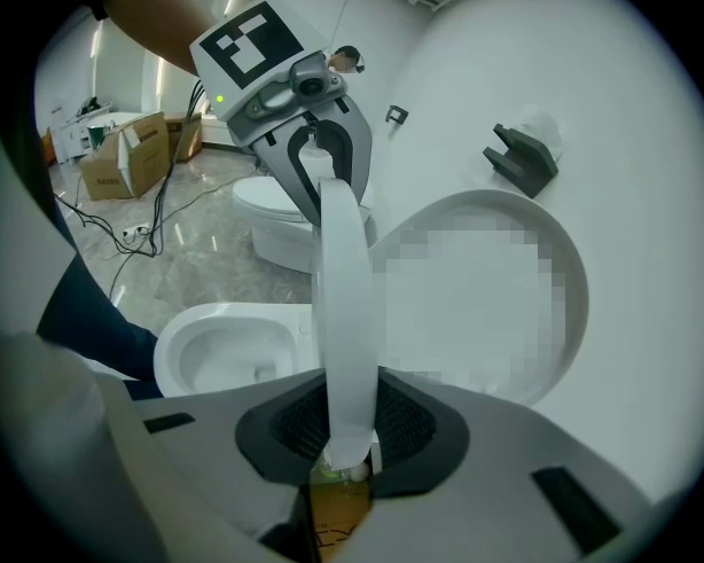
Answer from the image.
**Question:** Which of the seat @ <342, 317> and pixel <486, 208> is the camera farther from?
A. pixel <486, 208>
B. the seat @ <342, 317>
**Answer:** A

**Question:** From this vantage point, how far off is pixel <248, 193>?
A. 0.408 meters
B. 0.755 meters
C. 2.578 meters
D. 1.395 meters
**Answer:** B

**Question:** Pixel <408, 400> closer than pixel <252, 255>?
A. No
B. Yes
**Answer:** B

